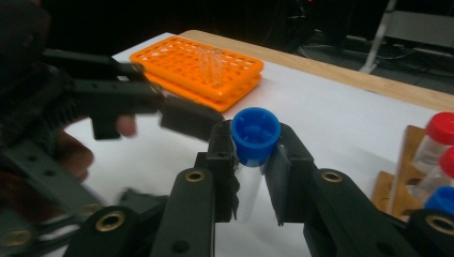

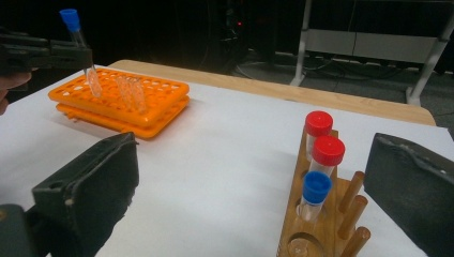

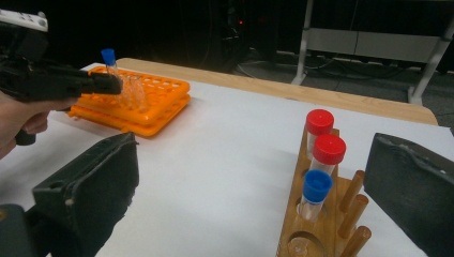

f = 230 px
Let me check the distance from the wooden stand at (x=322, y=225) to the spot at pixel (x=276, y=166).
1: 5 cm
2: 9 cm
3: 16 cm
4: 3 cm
3
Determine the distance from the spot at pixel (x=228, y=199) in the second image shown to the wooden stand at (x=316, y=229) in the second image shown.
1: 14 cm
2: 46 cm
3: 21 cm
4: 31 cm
1
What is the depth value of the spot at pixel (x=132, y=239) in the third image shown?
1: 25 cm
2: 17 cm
1
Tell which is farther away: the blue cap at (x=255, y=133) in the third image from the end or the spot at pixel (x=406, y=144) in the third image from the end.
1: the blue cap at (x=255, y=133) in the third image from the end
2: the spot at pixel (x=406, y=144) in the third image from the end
2
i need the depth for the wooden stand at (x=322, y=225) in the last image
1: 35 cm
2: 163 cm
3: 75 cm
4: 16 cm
4
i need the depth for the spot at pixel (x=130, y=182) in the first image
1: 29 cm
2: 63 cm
1
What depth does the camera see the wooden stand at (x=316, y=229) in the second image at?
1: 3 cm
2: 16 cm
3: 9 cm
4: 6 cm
2
